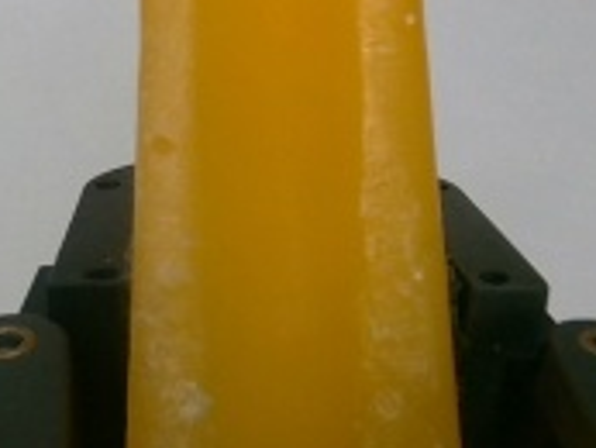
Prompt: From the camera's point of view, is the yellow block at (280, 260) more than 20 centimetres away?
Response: no

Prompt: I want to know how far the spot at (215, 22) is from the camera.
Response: Roughly 8.2 centimetres.

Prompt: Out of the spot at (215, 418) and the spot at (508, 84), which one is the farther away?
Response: The spot at (508, 84), I'd say.

